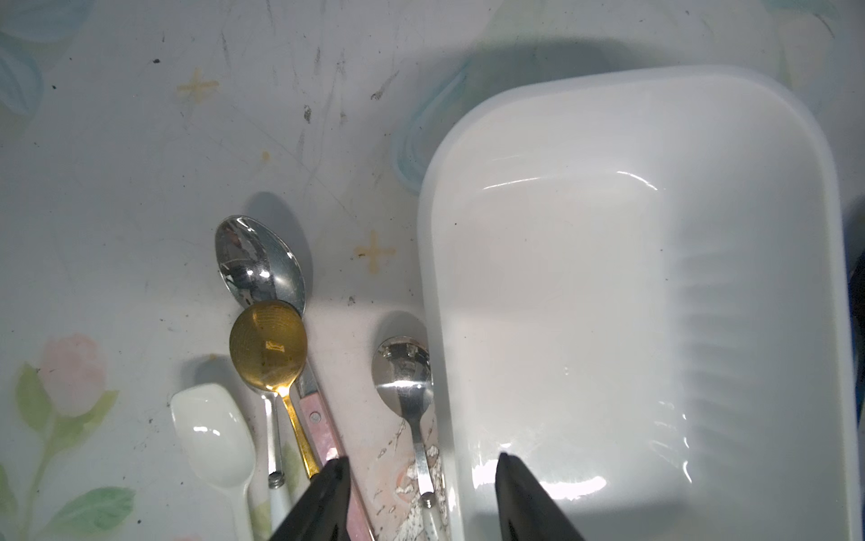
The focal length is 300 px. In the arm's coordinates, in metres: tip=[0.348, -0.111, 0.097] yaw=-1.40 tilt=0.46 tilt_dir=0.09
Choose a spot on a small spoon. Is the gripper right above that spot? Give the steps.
Small spoon: at (406, 370)
Where the gripper would land: (420, 383)
Offset right in the picture ≈ -0.008 m
Offset up in the picture ≈ 0.007 m
Picture right, in the arm's axes = (cos(yaw), sin(yaw)) = (cos(-1.40), sin(-1.40)) = (0.170, -0.985)
Picture up, in the arm's axes = (-sin(yaw), cos(yaw)) = (0.985, 0.170)
Move = offset right × picture right + offset up × picture up = -0.008 × (0.170, -0.985) + 0.007 × (0.985, 0.170) = (0.006, 0.009) m
New position = tip + move = (0.348, -0.111) + (0.006, 0.009) = (0.354, -0.102) m
Distance to move = √(0.006² + 0.009²) = 0.011 m
Lined up (within 0.02 m)? 0.011 < 0.02, so yes
